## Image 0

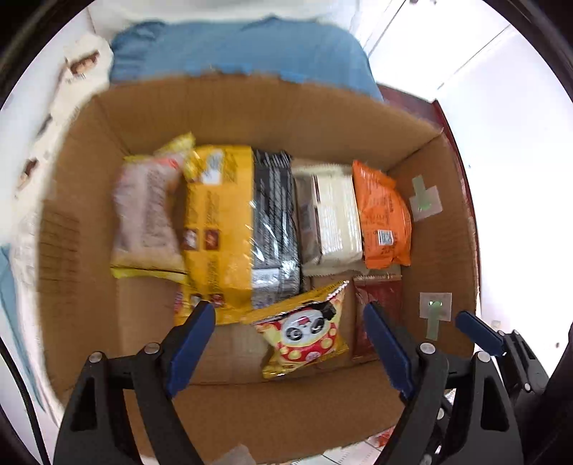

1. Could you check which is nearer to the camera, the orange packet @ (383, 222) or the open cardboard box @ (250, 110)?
The open cardboard box
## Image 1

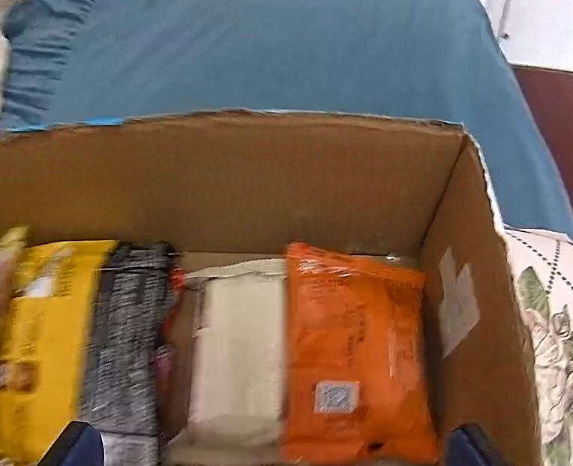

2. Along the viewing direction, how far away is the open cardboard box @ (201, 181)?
0.229m
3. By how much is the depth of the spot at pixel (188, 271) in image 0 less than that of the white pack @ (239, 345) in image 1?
0.052m
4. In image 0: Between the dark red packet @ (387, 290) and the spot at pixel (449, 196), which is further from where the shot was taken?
The dark red packet @ (387, 290)
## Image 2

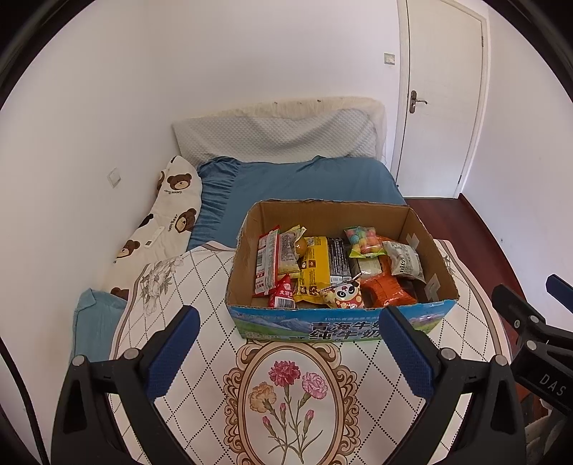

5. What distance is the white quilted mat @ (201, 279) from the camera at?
0.428m
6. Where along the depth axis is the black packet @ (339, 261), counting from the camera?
0.406m
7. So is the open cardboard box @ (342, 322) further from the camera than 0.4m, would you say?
No
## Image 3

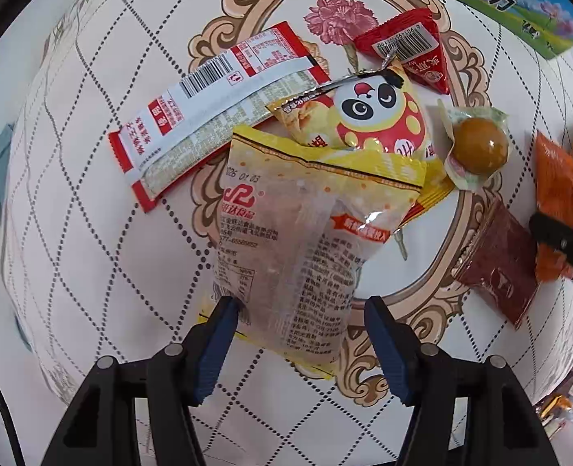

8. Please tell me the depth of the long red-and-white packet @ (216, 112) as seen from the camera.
0.118m
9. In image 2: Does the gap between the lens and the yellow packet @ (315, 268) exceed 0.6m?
No
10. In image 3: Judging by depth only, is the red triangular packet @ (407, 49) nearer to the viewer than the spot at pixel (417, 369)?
No
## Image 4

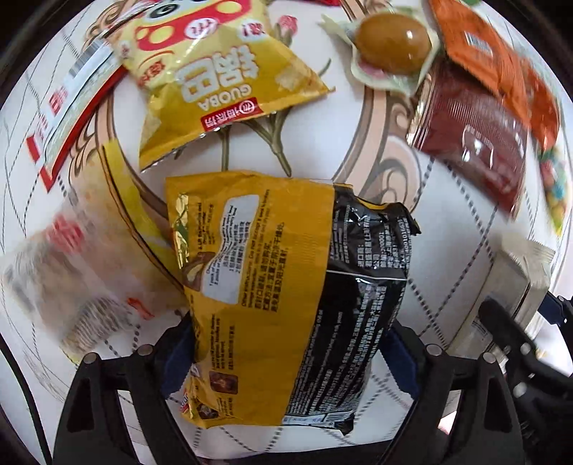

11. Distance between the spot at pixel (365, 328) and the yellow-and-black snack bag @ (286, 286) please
0.032m
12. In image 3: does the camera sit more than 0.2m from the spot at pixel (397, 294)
No
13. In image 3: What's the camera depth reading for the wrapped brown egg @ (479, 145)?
0.104m
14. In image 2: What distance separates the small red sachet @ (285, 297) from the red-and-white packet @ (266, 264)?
0.077m
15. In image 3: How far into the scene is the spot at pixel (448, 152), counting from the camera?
0.117m
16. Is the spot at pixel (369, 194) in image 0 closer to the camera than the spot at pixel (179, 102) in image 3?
No
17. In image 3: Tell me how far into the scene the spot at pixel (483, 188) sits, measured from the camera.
0.119m
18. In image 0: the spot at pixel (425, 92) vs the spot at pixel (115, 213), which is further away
The spot at pixel (425, 92)
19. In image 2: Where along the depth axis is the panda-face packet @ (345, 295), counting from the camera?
0.327m
